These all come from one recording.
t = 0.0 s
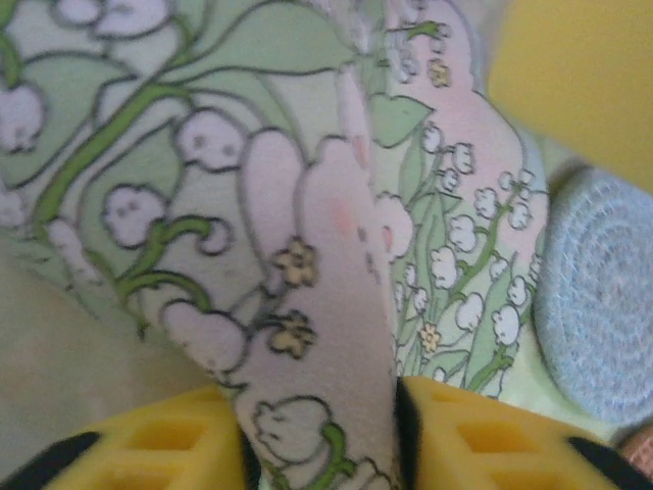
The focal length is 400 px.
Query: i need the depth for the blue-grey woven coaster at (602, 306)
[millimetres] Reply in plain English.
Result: Roughly 155mm from the viewpoint.
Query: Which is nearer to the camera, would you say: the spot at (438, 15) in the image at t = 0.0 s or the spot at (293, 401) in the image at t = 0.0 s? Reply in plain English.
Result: The spot at (293, 401) in the image at t = 0.0 s is nearer the lens.
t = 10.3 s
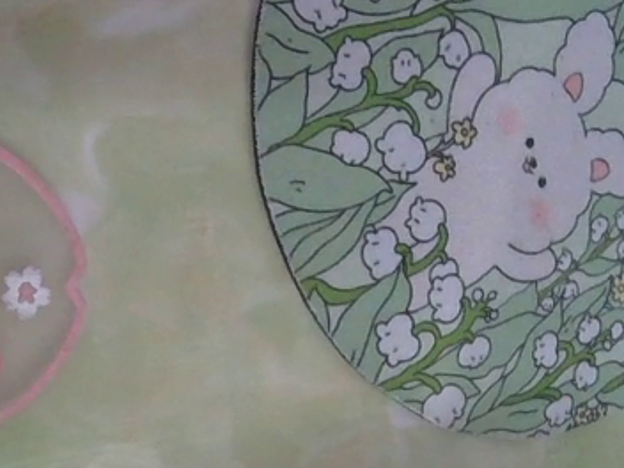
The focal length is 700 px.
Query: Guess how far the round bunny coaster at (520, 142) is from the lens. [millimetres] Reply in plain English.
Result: Approximately 189mm.
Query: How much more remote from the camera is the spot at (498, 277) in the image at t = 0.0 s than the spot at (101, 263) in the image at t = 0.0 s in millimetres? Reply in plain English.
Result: Looks like 75mm.
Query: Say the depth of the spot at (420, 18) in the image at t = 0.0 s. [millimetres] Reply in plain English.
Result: It's roughly 118mm from the lens.
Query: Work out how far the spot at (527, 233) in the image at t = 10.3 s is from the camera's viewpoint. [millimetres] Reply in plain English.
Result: The depth is 193mm.
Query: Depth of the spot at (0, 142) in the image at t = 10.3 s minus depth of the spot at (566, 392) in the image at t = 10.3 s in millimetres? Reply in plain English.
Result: About -70mm.
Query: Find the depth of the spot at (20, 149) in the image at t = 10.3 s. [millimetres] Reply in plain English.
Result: 137mm, roughly.
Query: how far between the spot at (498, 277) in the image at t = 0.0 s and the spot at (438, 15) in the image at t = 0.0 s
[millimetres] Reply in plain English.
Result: About 85mm, straight-line.
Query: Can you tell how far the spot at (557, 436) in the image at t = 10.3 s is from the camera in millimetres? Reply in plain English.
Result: The depth is 206mm.
